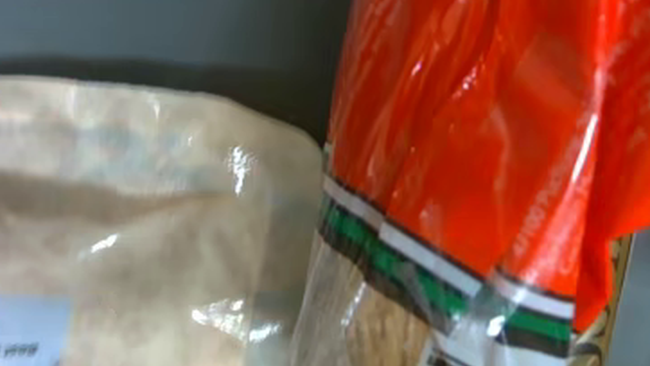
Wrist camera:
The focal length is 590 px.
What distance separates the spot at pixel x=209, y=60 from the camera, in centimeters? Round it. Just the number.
14
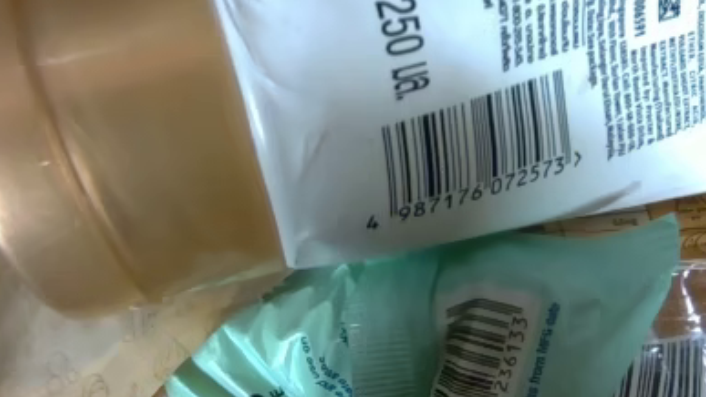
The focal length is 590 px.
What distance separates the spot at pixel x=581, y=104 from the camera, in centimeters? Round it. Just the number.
7
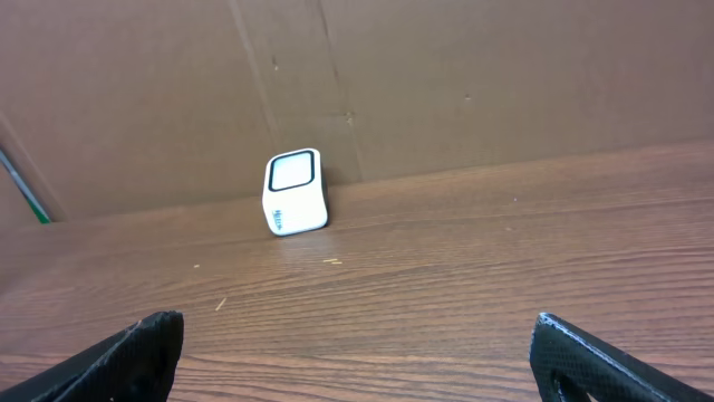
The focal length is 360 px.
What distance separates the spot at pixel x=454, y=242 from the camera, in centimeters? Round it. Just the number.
43
